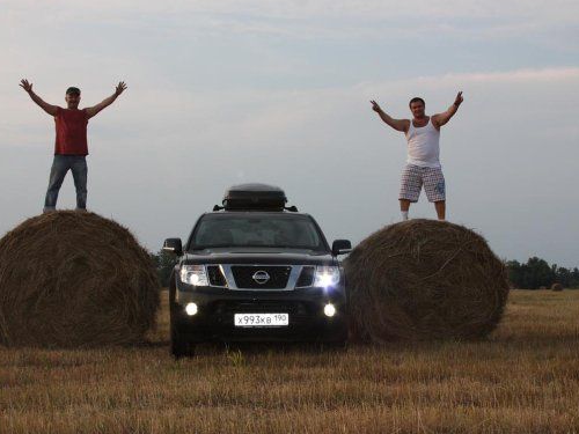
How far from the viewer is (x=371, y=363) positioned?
947 cm

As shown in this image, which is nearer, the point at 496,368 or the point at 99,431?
the point at 99,431

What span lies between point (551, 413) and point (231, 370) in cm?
337

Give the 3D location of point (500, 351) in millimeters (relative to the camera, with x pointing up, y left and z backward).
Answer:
(-1420, -2234, -10713)

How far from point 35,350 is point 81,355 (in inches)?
42.4

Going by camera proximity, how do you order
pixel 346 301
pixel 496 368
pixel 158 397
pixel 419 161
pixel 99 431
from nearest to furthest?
pixel 99 431, pixel 158 397, pixel 496 368, pixel 346 301, pixel 419 161

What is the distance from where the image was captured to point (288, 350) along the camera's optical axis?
1129 cm

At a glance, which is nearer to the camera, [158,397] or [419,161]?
[158,397]

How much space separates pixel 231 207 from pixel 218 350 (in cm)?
561

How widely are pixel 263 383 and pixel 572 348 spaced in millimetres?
4254

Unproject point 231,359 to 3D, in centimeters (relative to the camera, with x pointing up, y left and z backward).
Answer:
(-145, 60, -1030)

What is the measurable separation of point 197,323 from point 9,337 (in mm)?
3001

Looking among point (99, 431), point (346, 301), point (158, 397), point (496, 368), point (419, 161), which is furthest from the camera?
point (419, 161)

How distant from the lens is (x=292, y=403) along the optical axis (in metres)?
7.21

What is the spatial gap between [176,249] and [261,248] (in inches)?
37.7

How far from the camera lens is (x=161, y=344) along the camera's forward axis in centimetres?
1269

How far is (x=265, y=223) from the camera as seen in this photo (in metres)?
11.8

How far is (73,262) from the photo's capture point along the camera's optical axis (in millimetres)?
12048

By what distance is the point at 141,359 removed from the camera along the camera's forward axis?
1031 centimetres

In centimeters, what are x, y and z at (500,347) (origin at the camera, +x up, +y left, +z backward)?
(-145, -234, -1121)

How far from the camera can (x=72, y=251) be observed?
12033mm

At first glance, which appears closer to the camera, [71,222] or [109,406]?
[109,406]

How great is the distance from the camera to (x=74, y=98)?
13567mm
